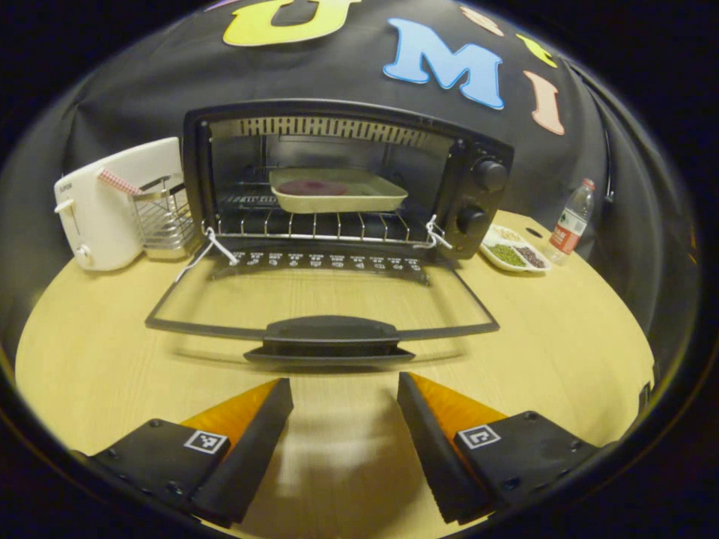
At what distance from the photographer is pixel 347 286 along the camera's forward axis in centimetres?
25.3

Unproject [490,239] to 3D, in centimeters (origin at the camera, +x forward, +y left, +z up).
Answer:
(38.5, -23.7, 6.1)

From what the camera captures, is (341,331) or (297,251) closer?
(341,331)

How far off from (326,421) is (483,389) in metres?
0.14

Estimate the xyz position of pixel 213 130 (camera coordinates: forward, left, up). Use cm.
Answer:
(16.1, 13.5, 15.4)

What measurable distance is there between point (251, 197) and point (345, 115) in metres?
0.19

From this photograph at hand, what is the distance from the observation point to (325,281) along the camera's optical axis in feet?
0.83

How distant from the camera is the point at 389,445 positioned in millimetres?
119

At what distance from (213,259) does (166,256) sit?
0.248 feet

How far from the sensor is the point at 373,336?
15.4 centimetres

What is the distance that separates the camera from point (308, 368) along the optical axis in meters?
0.17

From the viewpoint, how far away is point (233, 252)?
23.8 centimetres

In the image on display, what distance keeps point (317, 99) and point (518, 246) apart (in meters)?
0.43

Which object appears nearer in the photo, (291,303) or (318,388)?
(318,388)

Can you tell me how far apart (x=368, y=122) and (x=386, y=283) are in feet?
0.62

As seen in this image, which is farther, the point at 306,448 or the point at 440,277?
the point at 440,277

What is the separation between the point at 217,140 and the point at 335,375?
276mm

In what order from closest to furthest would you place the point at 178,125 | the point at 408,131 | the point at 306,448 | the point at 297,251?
1. the point at 306,448
2. the point at 408,131
3. the point at 297,251
4. the point at 178,125

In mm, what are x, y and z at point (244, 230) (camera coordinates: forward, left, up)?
(249, 131, 52)

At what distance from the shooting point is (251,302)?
0.21 meters

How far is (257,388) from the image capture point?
0.12 metres

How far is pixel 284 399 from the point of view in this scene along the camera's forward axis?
0.12m

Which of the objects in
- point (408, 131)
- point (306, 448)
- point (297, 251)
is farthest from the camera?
point (297, 251)
